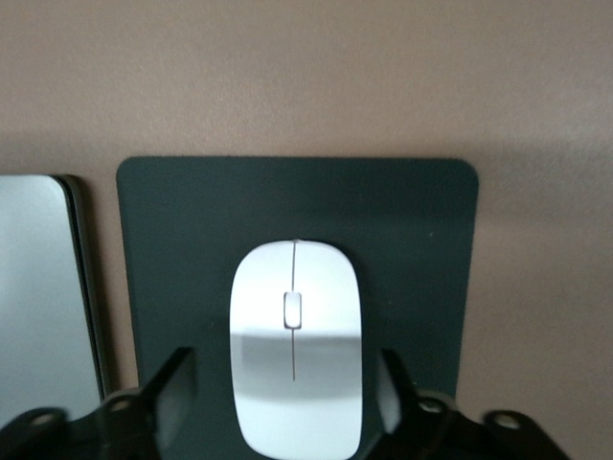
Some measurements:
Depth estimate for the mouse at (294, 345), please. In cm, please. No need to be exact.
16 centimeters from the camera.
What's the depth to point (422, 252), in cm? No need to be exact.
Point (422, 252) sits about 17 centimeters away.
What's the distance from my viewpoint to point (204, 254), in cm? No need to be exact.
Close to 18 centimeters.
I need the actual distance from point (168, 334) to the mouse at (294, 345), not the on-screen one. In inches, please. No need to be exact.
~3 inches
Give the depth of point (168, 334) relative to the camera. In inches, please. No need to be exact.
It's 7 inches away.
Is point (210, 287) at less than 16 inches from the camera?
Yes
